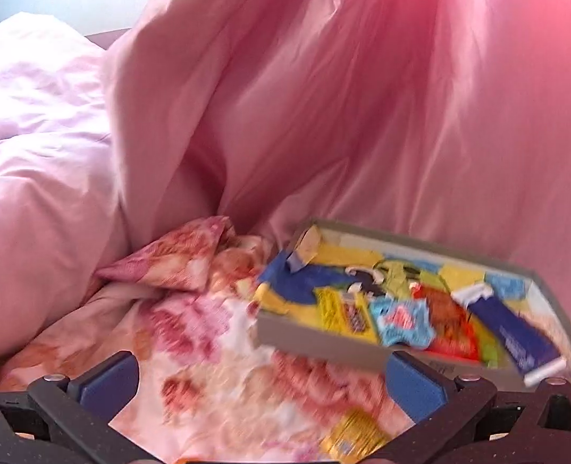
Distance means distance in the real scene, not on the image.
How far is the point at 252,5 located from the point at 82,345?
454 millimetres

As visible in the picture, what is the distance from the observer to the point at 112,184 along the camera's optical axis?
399mm

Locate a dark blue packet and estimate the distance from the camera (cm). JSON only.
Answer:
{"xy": [513, 329], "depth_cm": 33.0}

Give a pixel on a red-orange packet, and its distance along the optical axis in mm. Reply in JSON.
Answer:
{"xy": [450, 324], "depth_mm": 380}

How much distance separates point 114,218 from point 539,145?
55.7cm

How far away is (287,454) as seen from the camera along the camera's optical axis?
12.08 inches

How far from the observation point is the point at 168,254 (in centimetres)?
41.9

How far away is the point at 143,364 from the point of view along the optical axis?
0.367 metres

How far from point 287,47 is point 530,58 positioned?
13.05 inches

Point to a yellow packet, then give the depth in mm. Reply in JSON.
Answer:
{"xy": [354, 436], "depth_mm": 314}

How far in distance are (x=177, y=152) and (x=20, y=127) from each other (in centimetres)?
21.5

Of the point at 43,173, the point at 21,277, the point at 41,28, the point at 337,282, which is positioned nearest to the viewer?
the point at 21,277

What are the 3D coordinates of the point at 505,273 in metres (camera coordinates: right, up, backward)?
(0.318, -0.055, -0.509)

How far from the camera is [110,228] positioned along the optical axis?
39.0 cm

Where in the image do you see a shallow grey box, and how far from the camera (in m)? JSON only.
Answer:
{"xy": [311, 343], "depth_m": 0.330}

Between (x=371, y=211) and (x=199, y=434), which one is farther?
(x=371, y=211)

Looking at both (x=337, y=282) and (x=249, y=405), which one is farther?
(x=337, y=282)

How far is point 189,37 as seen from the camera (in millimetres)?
391

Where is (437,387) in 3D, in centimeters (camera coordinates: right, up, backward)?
(4.2, -4.2, -9.7)

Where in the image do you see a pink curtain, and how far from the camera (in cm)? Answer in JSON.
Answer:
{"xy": [444, 106], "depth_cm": 47.6}

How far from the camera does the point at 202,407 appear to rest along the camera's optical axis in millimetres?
335

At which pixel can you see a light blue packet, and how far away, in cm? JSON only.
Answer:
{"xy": [402, 321], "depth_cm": 37.4}

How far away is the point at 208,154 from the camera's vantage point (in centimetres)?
47.9
